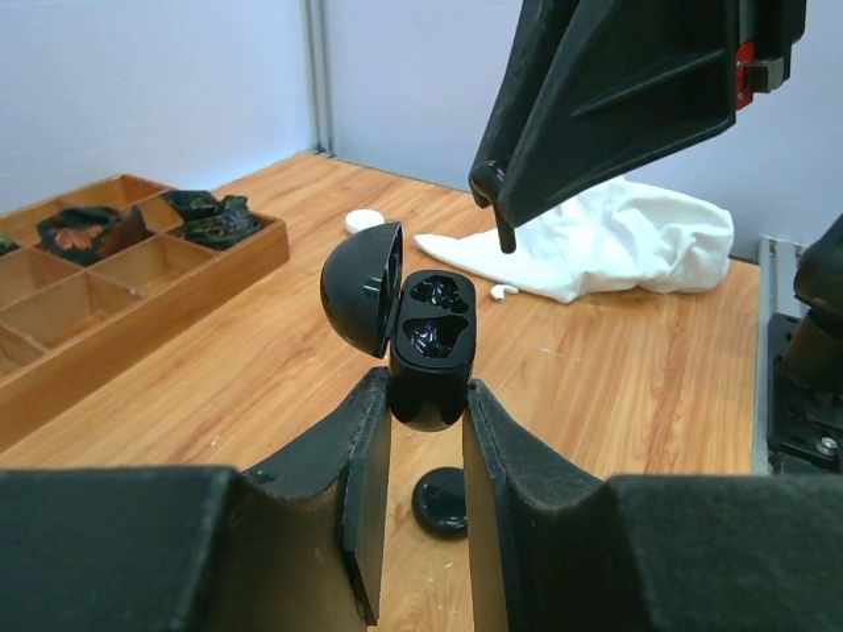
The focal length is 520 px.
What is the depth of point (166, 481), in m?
0.034
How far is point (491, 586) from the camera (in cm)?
7.4
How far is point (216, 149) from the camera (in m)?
0.762
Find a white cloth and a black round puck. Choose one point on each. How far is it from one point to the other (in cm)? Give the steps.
White cloth: at (622, 236), depth ≈ 54.8 cm
Black round puck: at (440, 490), depth ≈ 32.6 cm
Difference in the image plane ≈ 28.0 cm
Depth difference = 54.8 - 32.6 = 22.2 cm
Distance = √(difference in the image plane² + depth difference²) = √(28.0² + 22.2²) = 35.7 cm
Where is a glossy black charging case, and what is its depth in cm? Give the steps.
Pixel: (428, 316)
Opposite edges: (353, 234), (465, 396)
Apparent size = √((465 - 353)² + (396 - 234)²) = 197 px
Real size ≈ 4.9 cm
Depth = focal length × real size / apparent size = 520 × 4.9 / 197 = 12.9 cm
